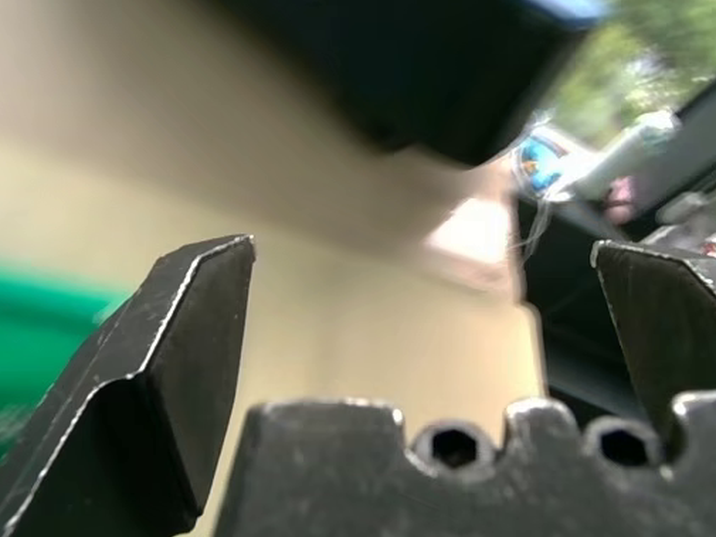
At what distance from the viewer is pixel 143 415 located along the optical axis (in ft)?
0.206

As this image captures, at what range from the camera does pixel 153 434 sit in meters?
0.064

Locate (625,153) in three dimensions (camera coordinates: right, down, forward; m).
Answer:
(0.430, -0.184, 0.865)

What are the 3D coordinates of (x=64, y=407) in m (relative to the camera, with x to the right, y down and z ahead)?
(-0.030, 0.014, 0.059)

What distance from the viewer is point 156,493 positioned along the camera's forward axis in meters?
0.069

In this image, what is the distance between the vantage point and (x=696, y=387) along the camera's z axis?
0.239ft

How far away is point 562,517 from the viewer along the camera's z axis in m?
0.043

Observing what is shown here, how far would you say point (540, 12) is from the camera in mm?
273

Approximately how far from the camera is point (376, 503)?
4.5cm

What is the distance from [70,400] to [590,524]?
0.051m

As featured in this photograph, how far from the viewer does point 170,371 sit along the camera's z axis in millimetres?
66

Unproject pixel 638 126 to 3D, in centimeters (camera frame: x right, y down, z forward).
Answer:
(44.6, -22.5, 85.2)

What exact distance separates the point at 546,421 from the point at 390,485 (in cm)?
1.7

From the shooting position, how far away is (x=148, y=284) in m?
0.075
